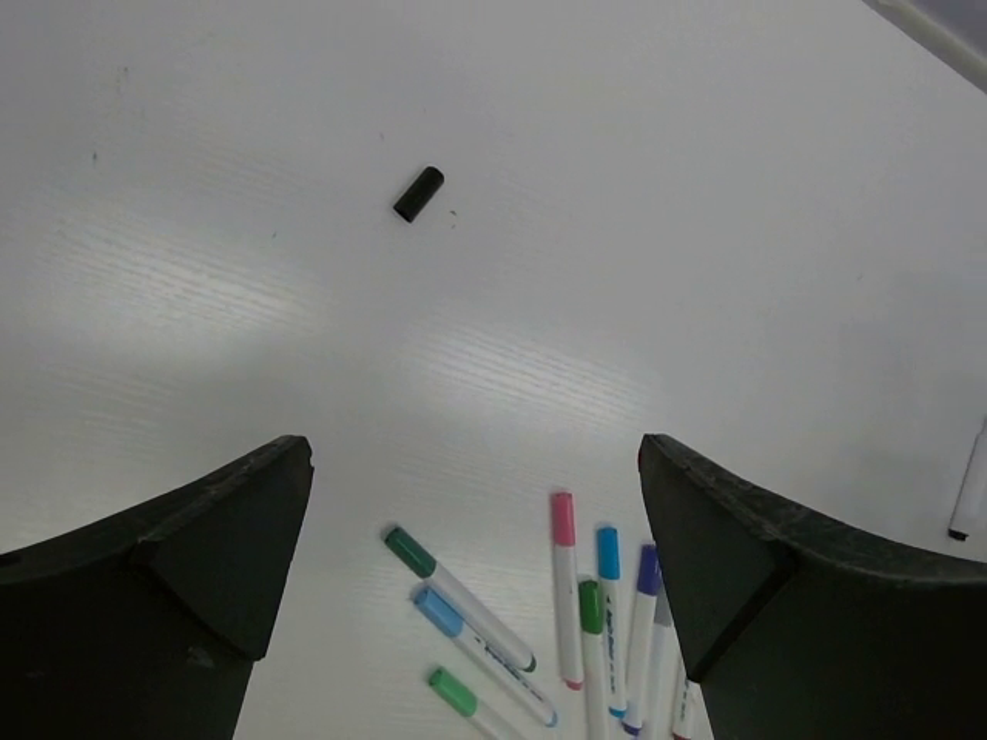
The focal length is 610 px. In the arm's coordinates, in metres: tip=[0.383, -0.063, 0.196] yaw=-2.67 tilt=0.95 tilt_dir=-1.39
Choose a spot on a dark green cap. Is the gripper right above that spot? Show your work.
Dark green cap: at (591, 608)
Where the gripper would land: (358, 410)
Error right in the image ~ 0.139 m
Error up in the image ~ -0.125 m
Image right, in the arm's axes = (cos(yaw), sin(yaw)) = (cos(-2.67), sin(-2.67)) = (-0.891, -0.454)
Image up, in the arm's axes = (-sin(yaw), cos(yaw)) = (0.454, -0.891)
Move = error right * image right + error up * image up = 0.139 * (-0.891, -0.454) + (-0.125) * (0.454, -0.891) = (-0.181, 0.048) m
Target = tip + move = (0.383, -0.063) + (-0.181, 0.048) = (0.202, -0.015) m
Distance to move = sqrt((-0.181)**2 + 0.048**2) = 0.187 m
Lined up (within 0.02 m)? 0.187 >= 0.02, so no
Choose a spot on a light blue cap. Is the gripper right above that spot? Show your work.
Light blue cap: at (429, 602)
Where the gripper would land: (358, 410)
Error right in the image ~ 0.037 m
Error up in the image ~ -0.105 m
Image right, in the arm's axes = (cos(yaw), sin(yaw)) = (cos(-2.67), sin(-2.67)) = (-0.891, -0.454)
Image up, in the arm's axes = (-sin(yaw), cos(yaw)) = (0.454, -0.891)
Move = error right * image right + error up * image up = 0.037 * (-0.891, -0.454) + (-0.105) * (0.454, -0.891) = (-0.081, 0.077) m
Target = tip + move = (0.383, -0.063) + (-0.081, 0.077) = (0.302, 0.014) m
Distance to move = sqrt((-0.081)**2 + 0.077**2) = 0.112 m
Lined up (within 0.02 m)? 0.112 >= 0.02, so no
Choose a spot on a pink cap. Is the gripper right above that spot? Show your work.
Pink cap: at (563, 517)
Where the gripper would land: (358, 410)
Error right in the image ~ 0.120 m
Error up in the image ~ -0.067 m
Image right, in the arm's axes = (cos(yaw), sin(yaw)) = (cos(-2.67), sin(-2.67)) = (-0.891, -0.454)
Image up, in the arm's axes = (-sin(yaw), cos(yaw)) = (0.454, -0.891)
Move = error right * image right + error up * image up = 0.120 * (-0.891, -0.454) + (-0.067) * (0.454, -0.891) = (-0.137, 0.005) m
Target = tip + move = (0.383, -0.063) + (-0.137, 0.005) = (0.246, -0.058) m
Distance to move = sqrt((-0.137)**2 + 0.005**2) = 0.137 m
Lined up (within 0.02 m)? 0.137 >= 0.02, so no
